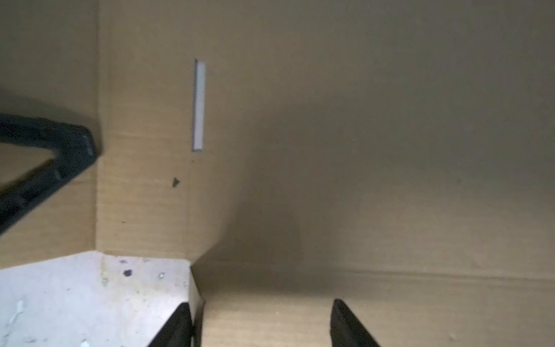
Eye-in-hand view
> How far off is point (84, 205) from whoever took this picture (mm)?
Approx. 110 mm
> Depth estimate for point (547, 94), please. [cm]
Approx. 12.7 cm
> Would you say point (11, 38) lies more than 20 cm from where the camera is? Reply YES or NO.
NO
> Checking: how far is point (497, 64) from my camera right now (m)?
Approx. 0.124 m
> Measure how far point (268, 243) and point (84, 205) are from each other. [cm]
Approx. 9.0 cm
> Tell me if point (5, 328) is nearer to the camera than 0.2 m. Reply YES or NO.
YES
